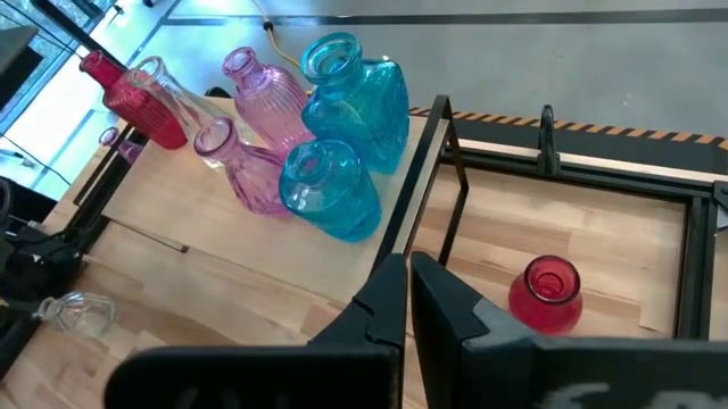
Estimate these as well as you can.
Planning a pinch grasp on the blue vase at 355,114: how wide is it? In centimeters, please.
Best guess: 6.9 centimetres.

